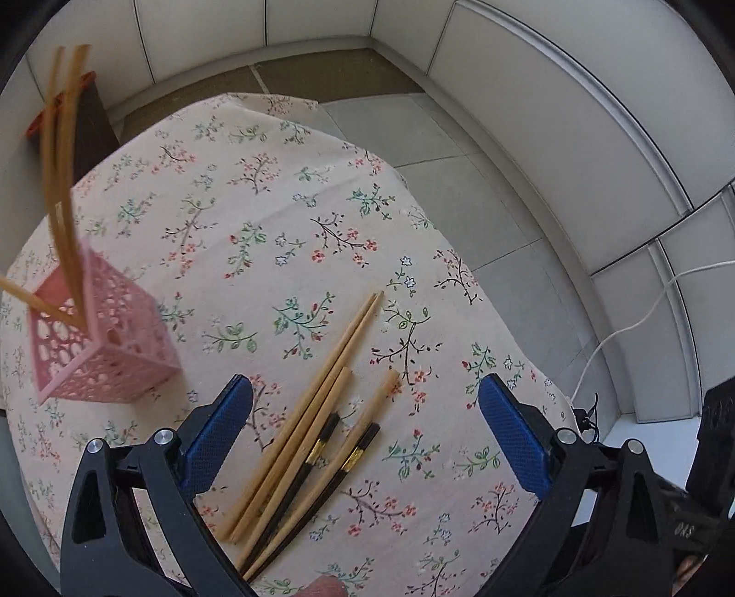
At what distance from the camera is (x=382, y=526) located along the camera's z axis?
0.165 metres

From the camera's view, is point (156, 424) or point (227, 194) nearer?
point (156, 424)

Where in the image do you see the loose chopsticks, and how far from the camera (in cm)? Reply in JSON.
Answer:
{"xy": [303, 424], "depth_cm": 17.9}

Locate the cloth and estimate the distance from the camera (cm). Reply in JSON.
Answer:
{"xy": [275, 221], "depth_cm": 22.8}

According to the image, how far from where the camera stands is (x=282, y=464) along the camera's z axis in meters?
0.167

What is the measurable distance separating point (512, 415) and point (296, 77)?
1015 millimetres

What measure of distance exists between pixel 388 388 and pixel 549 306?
55.1 centimetres

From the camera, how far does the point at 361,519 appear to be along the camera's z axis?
0.165 m

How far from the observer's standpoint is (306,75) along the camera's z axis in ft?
2.300

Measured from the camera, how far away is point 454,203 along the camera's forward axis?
1.987 ft

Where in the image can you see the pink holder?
(98,342)

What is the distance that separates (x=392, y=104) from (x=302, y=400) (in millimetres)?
844

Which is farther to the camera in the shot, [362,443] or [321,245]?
[321,245]

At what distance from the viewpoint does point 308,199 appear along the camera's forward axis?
0.239 metres

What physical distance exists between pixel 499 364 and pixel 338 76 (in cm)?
95.8

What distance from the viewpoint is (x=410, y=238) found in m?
0.242

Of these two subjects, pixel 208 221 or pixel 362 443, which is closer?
pixel 362 443

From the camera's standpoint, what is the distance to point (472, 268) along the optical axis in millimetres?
558

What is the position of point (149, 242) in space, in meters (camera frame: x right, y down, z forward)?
(-0.202, -0.053, 0.202)

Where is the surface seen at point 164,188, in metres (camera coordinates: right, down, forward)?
(-0.207, -0.114, 0.217)
